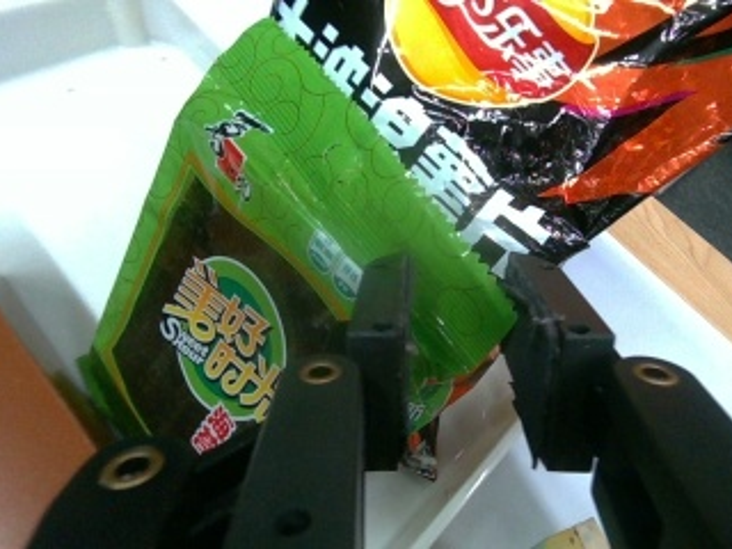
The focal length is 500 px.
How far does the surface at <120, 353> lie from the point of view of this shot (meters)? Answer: 0.187 meters
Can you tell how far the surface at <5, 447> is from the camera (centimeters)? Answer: 14.7 centimeters
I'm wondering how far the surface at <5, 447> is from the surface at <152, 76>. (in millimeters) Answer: 229 millimeters
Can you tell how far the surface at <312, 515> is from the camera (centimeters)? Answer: 4.8 centimeters
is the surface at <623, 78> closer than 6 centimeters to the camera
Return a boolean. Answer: false
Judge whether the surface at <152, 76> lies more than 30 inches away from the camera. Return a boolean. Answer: false
